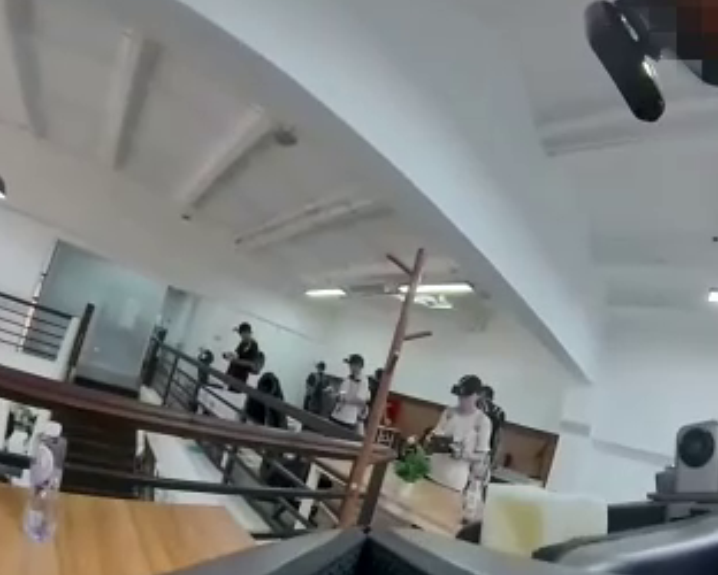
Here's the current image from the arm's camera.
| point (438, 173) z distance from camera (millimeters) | 1537 |
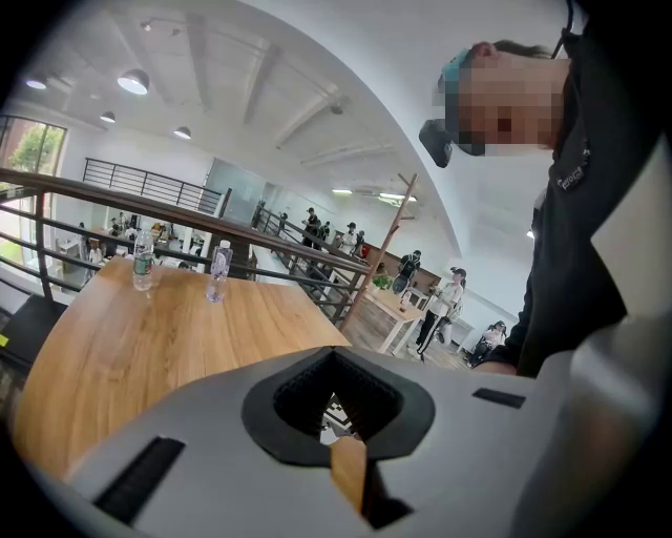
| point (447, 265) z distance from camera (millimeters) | 3497 |
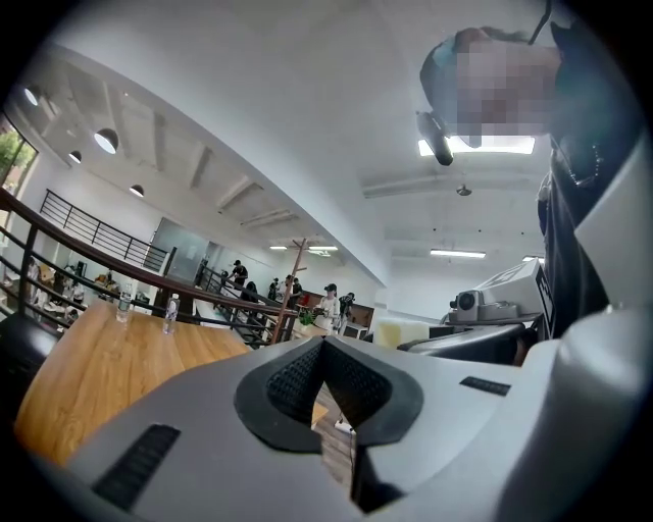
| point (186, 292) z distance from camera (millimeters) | 871 |
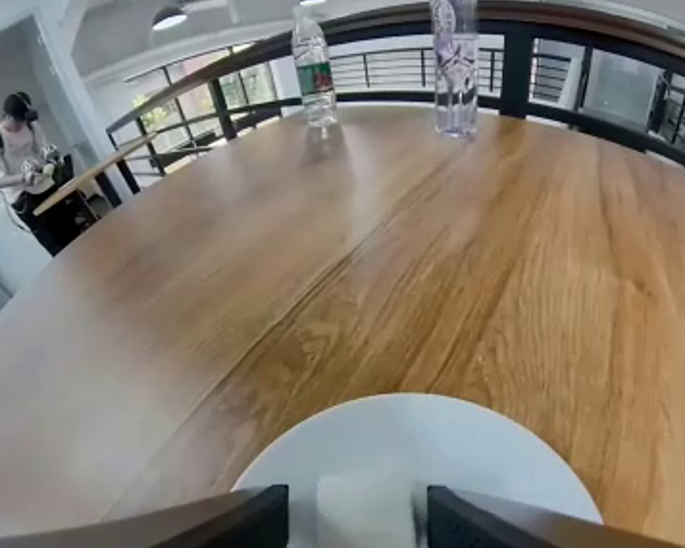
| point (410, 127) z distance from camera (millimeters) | 474 |
